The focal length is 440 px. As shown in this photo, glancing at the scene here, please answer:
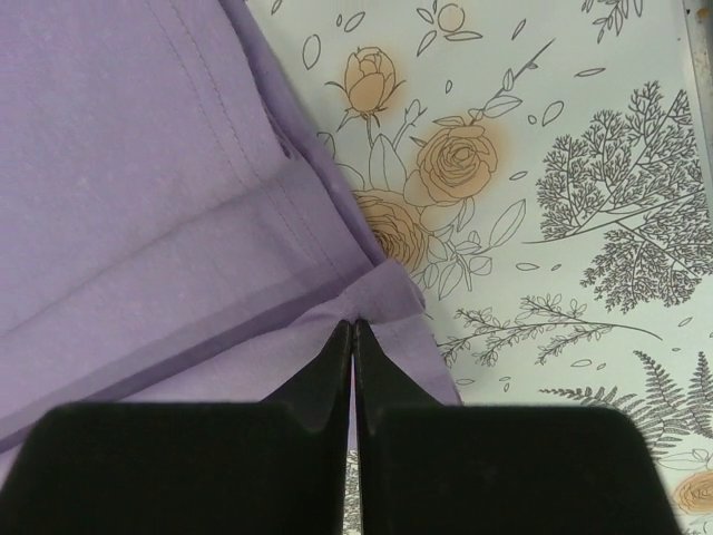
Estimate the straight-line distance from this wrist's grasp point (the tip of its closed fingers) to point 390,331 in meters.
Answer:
0.029

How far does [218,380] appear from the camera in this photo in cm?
18.6

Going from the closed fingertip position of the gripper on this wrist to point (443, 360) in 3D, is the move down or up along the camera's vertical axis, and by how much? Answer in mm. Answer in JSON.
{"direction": "down", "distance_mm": 19}

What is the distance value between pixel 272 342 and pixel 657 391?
177mm

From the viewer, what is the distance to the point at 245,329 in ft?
0.593

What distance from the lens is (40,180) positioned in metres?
0.152

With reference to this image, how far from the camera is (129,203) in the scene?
15.2cm

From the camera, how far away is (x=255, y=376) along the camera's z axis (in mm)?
181

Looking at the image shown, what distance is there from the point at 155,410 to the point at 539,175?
0.148 meters

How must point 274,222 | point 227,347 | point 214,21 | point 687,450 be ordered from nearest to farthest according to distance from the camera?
point 214,21
point 274,222
point 227,347
point 687,450

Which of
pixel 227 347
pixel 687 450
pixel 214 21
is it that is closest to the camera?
pixel 214 21

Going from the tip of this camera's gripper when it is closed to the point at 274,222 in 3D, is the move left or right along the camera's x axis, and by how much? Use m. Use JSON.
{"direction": "left", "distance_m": 0.028}

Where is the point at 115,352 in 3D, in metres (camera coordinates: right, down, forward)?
(-0.106, 0.035, 0.190)

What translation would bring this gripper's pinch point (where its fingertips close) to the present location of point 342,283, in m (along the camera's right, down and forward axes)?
(-0.004, -0.015, 0.019)

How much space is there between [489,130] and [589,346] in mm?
106

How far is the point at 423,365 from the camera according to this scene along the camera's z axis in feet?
0.610

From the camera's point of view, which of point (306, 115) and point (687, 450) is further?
point (687, 450)

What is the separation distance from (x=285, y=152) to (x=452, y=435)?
0.407 ft

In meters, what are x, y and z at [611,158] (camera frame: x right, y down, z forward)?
(0.086, -0.038, 0.147)

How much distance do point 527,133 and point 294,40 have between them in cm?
8.0

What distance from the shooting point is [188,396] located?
0.193 metres

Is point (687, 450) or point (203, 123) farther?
point (687, 450)

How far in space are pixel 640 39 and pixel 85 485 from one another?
16.6 cm

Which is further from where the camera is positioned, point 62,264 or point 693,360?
point 693,360

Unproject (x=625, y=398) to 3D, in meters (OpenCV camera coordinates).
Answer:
(0.125, 0.059, 0.202)

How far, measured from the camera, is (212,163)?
0.470 feet

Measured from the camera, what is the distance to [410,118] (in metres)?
0.142
